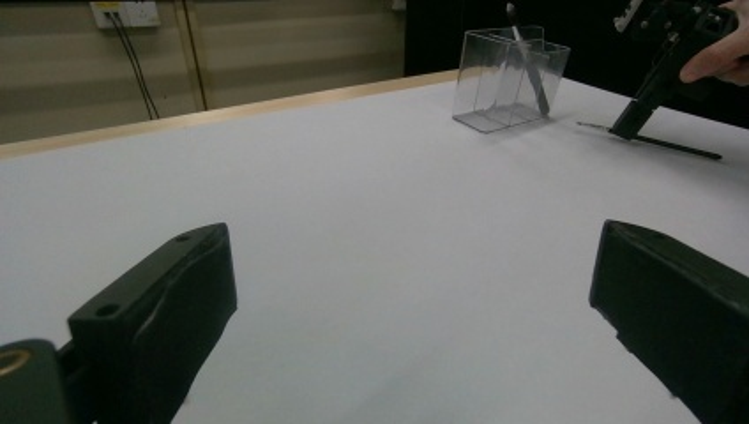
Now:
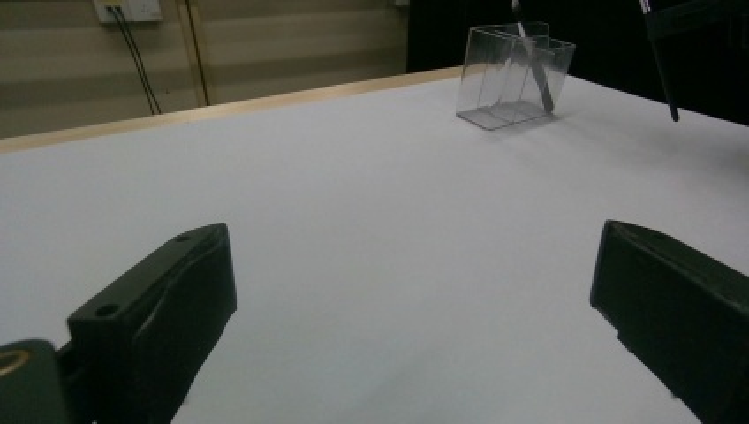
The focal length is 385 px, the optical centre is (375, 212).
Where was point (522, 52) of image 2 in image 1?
[517, 55]
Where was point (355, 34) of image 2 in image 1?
[353, 38]
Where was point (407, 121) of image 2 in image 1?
[404, 124]
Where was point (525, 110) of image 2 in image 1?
[521, 113]
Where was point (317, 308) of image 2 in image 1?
[315, 310]
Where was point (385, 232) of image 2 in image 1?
[383, 235]
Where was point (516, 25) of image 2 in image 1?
[511, 29]
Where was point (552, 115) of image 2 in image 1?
[547, 118]
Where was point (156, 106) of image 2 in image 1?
[154, 111]
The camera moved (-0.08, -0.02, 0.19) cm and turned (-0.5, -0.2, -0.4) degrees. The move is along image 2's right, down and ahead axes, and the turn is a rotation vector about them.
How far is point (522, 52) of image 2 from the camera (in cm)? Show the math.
Match in image 1: (517, 55)
Lens distortion: small
Corrected for the turn = (517, 55) rotated by (0.5, 0.2, 0.4) degrees = (520, 52)
Shift in x = 520 - 522 = -2 px, too small to triangulate
Depth ≈ 39.8 cm
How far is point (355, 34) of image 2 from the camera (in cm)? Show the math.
Match in image 1: (353, 38)
Lens distortion: small
Corrected for the turn = (353, 38) rotated by (0.5, 0.2, 0.4) degrees = (355, 34)
Shift in x = 355 - 355 = 0 px, too small to triangulate
Depth ≈ 168.8 cm
